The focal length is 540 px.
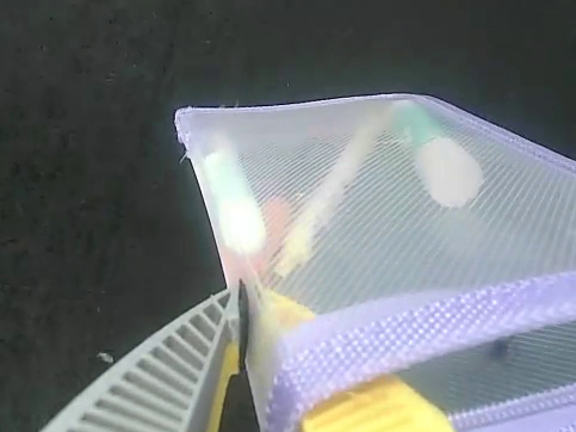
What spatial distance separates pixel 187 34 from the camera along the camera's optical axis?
10.66 inches

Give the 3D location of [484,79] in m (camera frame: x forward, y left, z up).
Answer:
(0.283, -0.103, 0.072)

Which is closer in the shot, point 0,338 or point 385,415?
point 385,415

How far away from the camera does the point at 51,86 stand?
0.27m

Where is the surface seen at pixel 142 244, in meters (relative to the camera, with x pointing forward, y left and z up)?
(0.266, 0.071, -0.014)

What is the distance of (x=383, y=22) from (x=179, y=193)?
0.447 ft

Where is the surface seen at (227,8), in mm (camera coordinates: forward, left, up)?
(273, 30, 104)

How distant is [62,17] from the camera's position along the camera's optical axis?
0.27m

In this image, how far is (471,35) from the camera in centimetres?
28.3

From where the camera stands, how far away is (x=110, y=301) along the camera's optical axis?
265 mm

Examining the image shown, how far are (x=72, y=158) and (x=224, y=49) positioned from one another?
91 mm

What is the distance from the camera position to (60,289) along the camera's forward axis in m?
0.26

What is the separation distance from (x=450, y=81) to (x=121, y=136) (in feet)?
0.56

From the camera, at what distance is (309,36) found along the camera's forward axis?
0.904ft

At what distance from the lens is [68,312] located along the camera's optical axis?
0.26 meters

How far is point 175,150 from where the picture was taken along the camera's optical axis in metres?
0.27

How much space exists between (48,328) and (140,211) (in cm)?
7.0

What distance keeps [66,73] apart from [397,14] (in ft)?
0.55

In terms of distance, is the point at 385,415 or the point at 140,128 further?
the point at 140,128

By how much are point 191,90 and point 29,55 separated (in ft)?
0.26
